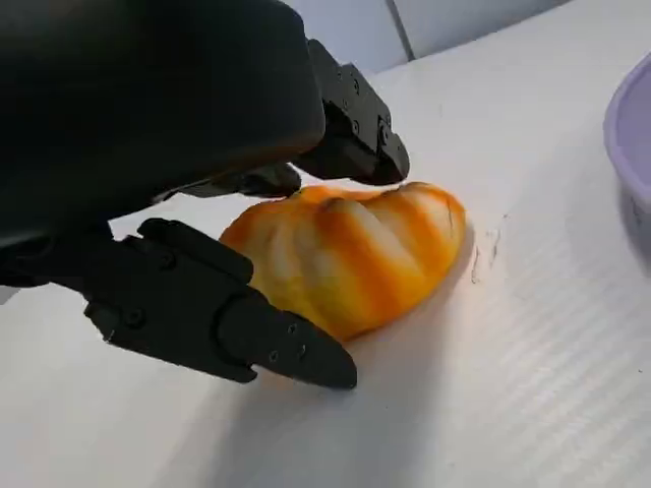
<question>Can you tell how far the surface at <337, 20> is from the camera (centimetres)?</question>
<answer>43.3 centimetres</answer>
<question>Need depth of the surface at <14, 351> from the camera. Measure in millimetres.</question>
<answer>328 millimetres</answer>
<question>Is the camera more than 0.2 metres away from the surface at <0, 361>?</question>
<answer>yes</answer>
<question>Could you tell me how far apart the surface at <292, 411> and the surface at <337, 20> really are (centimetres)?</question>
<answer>42.2 centimetres</answer>
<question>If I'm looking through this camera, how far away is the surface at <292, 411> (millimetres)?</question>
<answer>142 millimetres</answer>
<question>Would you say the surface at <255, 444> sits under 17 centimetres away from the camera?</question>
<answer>yes</answer>
